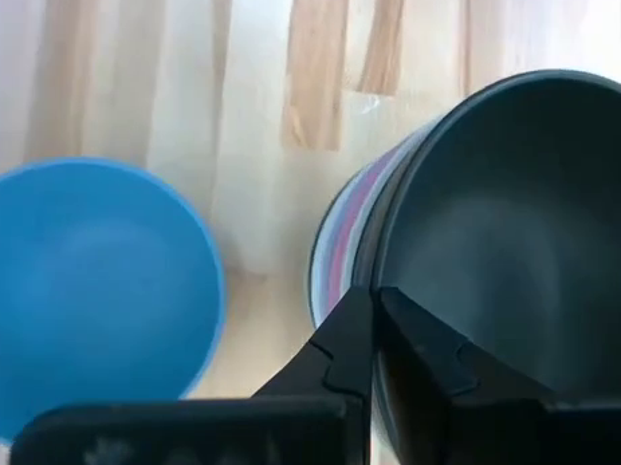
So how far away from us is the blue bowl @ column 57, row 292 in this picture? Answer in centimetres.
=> 28.3cm
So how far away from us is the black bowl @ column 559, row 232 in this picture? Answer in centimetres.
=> 17.9cm
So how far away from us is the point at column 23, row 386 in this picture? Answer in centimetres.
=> 25.2cm
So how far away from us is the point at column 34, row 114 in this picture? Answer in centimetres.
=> 30.4cm
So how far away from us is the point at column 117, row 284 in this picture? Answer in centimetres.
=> 28.9cm
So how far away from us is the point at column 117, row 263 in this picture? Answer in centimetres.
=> 28.8cm
